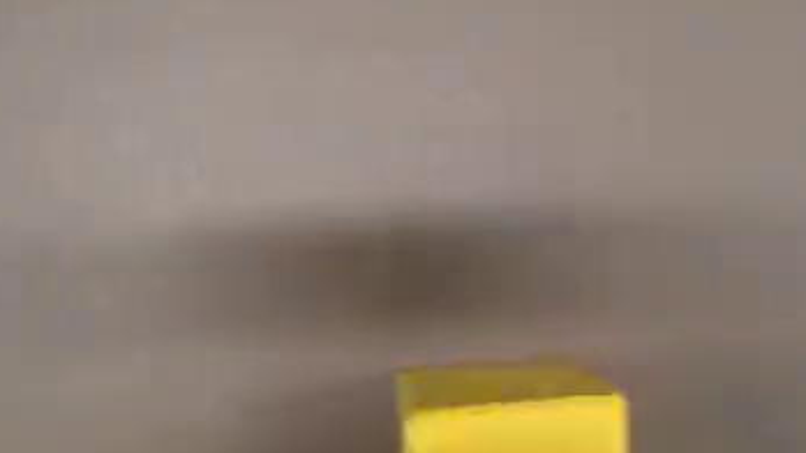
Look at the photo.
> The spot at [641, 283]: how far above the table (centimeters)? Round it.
0
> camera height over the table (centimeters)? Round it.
24
